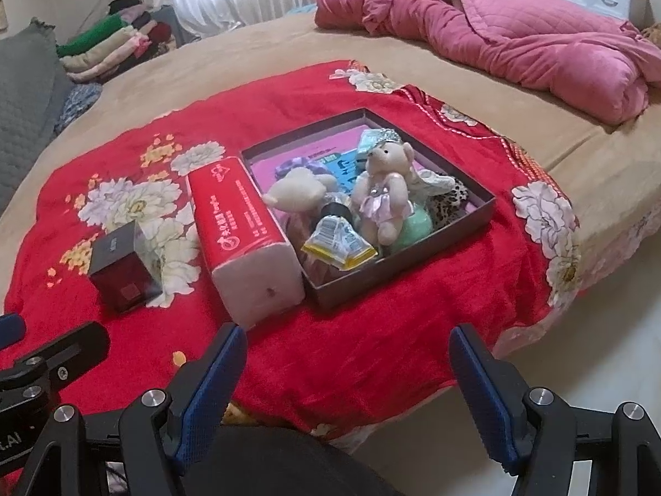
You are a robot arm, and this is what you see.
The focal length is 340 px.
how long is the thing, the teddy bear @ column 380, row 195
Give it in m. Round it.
About 0.10 meters

